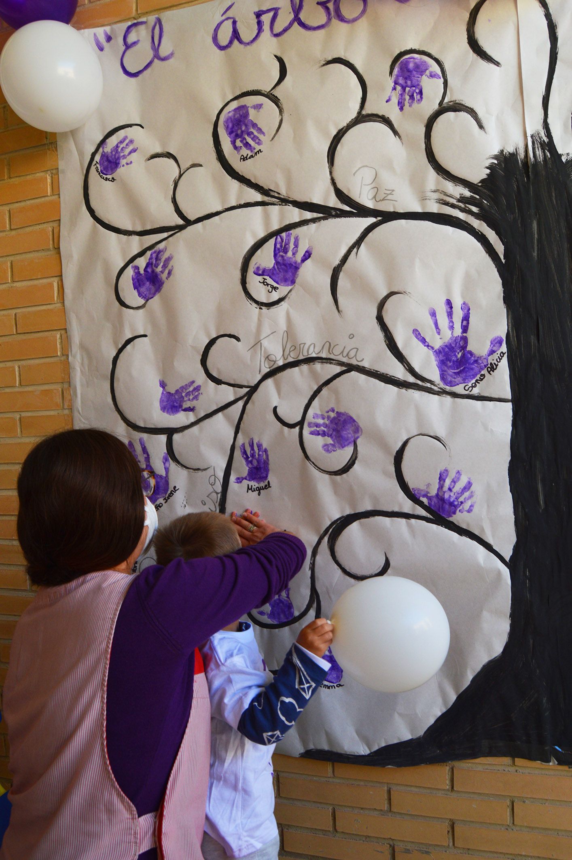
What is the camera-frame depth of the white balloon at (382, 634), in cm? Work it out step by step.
Opposite edges: (333, 634), (449, 634)
Actual size across the line of sight ~ 20.0 cm
Size in pixels = 449 - 333 = 116 px
Focal length ~ 600 px
Distance = focal length * actual size / size in pixels = 600 * 20.0 / 116 = 103.4 cm
